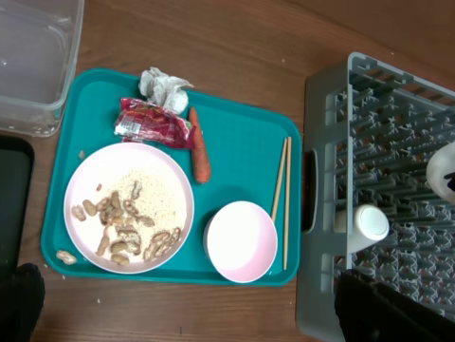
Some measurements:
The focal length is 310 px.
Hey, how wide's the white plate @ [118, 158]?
7.3 inches wide.
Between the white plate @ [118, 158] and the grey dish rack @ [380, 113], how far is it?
It's about 21.3 inches.
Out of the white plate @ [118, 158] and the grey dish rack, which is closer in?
Going with the white plate.
